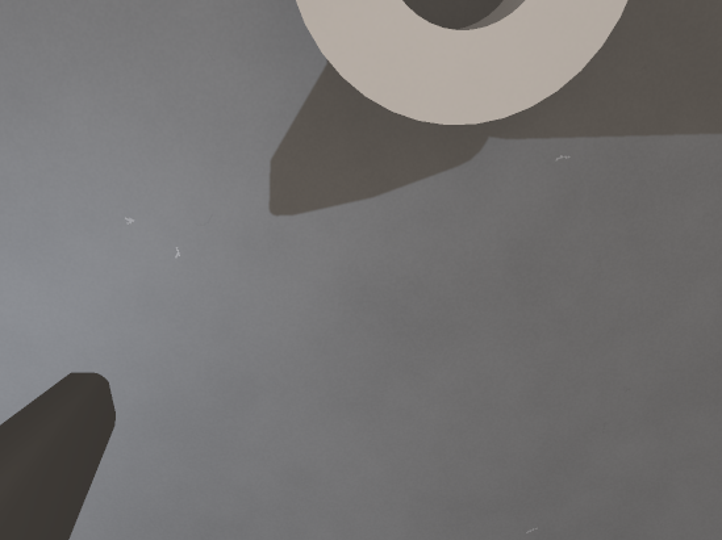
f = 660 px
Q1. Point [280, 464]: lateral and vertical shift needed to align the TCP, in mm?
A1. 35 mm to the left; 61 mm down.

Q2. How far does the hand have to reach forward to get level with point [395, 83], in mm?
A2. 46 mm.

Q3. What lateral offset separates point [395, 83] from the gripper's fingertips, in mm?
A3. 5 mm to the left.

